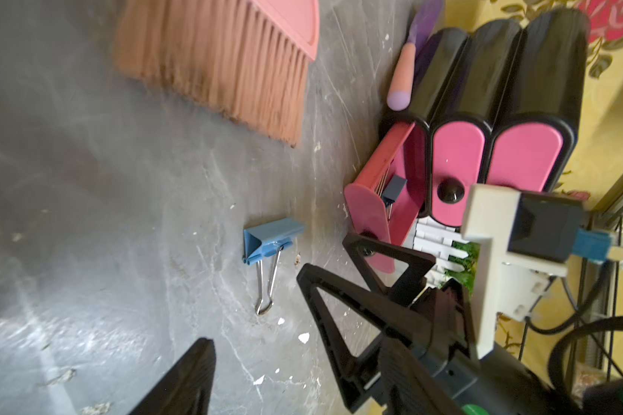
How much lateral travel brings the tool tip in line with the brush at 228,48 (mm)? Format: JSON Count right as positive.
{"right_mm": -35}

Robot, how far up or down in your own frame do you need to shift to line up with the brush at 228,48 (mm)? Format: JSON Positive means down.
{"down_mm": -100}

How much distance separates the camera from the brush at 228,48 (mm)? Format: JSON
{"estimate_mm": 133}

